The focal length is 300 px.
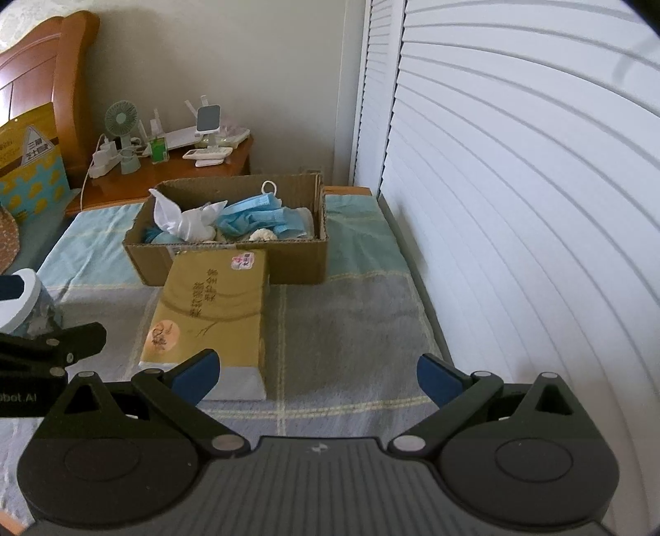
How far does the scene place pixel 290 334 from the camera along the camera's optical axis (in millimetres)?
288

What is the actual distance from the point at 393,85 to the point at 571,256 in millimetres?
395

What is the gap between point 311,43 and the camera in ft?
2.315

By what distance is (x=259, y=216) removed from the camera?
0.332m

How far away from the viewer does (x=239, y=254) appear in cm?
28.2

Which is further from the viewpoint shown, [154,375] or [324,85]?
[324,85]

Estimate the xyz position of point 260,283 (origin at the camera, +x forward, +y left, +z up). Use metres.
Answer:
(0.258, 0.050, -0.001)

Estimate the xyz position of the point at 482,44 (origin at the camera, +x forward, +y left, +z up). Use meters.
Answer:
(0.175, -0.139, 0.204)

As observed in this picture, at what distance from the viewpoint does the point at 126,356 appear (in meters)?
0.259

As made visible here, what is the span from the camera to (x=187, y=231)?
0.307 metres

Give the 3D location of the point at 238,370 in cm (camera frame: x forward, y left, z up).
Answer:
(20.3, 5.7, -6.1)

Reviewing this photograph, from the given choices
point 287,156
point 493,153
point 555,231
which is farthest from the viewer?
point 287,156

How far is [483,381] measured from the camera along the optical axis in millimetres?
82

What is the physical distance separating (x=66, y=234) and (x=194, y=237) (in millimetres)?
332

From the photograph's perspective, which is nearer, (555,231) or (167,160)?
(555,231)

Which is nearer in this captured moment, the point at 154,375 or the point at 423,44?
the point at 154,375

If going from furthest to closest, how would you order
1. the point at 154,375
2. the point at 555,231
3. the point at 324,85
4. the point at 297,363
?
the point at 324,85
the point at 297,363
the point at 555,231
the point at 154,375

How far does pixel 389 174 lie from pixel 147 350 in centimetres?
43.5

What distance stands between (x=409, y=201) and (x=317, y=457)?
0.395 m

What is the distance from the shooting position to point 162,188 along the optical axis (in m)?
0.369

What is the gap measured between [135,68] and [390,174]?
88.6 centimetres

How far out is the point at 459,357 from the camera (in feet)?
0.888

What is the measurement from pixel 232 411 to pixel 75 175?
0.919 metres
